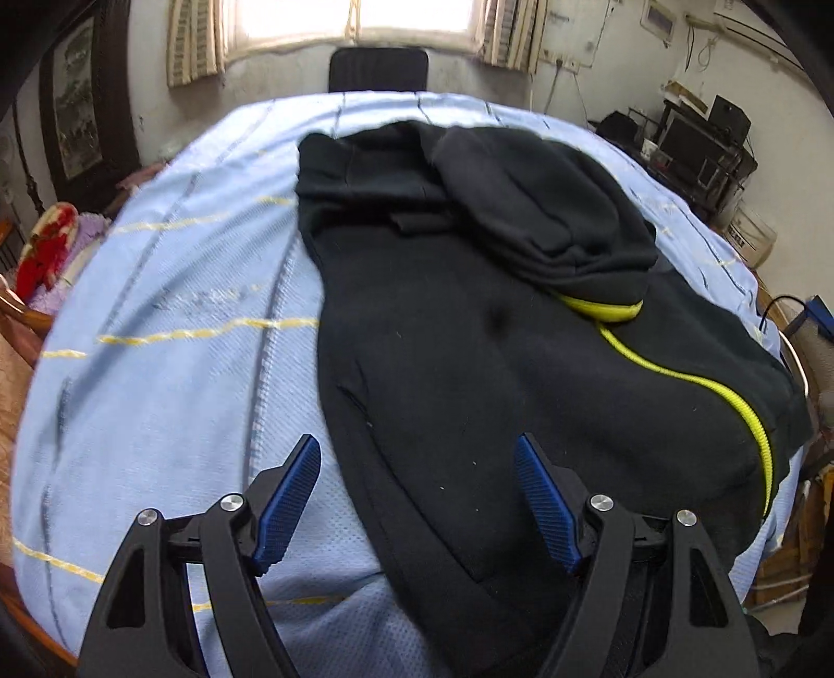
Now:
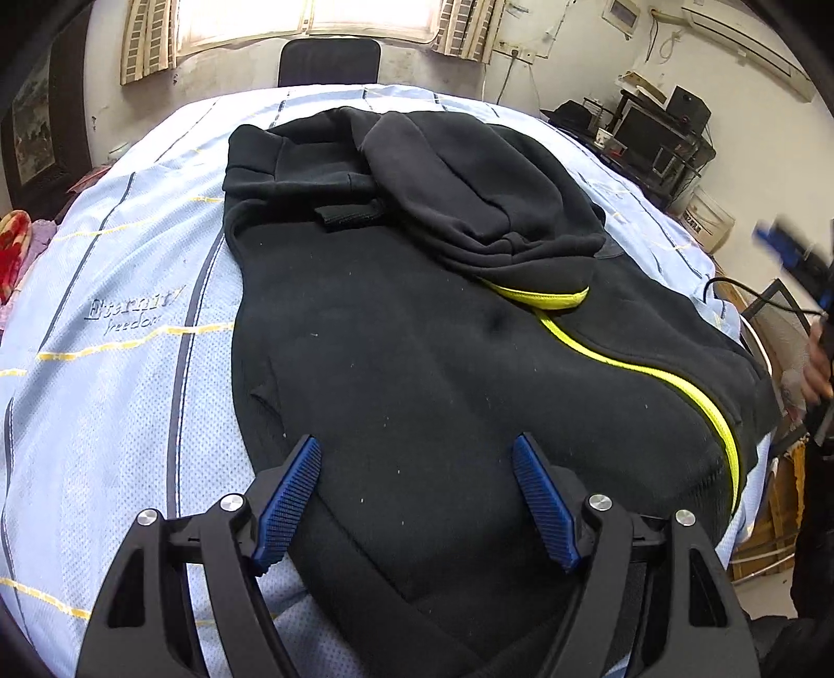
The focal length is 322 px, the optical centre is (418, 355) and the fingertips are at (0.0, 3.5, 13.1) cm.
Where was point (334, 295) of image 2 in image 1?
[412, 298]
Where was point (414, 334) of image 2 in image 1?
[486, 337]
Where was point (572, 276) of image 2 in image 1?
[628, 289]
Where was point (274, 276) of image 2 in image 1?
[354, 277]
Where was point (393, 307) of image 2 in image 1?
[468, 312]
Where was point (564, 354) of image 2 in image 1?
[621, 363]
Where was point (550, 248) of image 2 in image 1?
[609, 263]
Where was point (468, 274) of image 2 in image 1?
[536, 284]
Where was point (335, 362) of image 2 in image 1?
[417, 360]
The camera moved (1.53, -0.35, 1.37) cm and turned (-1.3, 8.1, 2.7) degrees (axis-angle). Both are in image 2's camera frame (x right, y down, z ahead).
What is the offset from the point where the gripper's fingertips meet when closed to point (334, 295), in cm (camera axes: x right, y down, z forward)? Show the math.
Match in image 1: (412, 298)
Lens distortion: too large to triangulate
Estimated depth ≈ 16.7 cm
Right of the camera ≈ -4.5 cm
Down from the camera ≈ -3.2 cm
From the fingertips = (right, down, depth) - fingertips = (-4.5, -3.2, 16.7) - (0.0, 3.5, 13.1) = (-4.5, -6.7, 3.6) cm
If I closed now, would that point be between the fingertips? no
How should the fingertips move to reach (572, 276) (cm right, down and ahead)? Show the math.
Match in image 1: (628, 289)
Lens distortion: too large to triangulate
Estimated depth ≈ 18.8 cm
Right of the camera ≈ 10.1 cm
Down from the camera ≈ -5.1 cm
From the fingertips = (right, down, depth) - fingertips = (10.1, -5.1, 18.8) - (0.0, 3.5, 13.1) = (10.1, -8.6, 5.7) cm
If I closed now, would that point be between the fingertips? no
